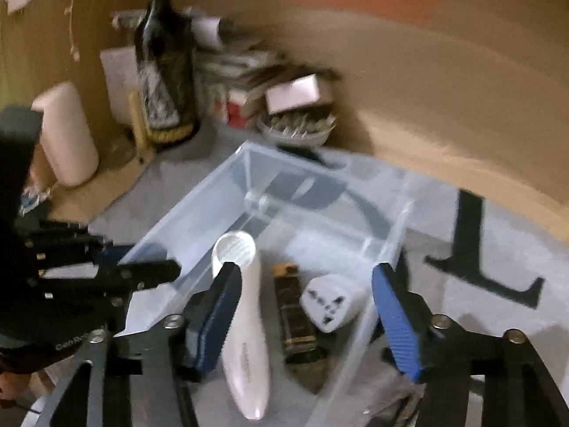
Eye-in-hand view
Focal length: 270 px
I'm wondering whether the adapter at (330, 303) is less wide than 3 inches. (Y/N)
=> Y
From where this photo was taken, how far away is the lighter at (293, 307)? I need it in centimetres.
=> 19.5 centimetres
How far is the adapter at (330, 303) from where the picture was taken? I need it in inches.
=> 7.2 inches
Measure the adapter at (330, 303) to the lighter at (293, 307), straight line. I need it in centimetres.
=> 3.1 centimetres
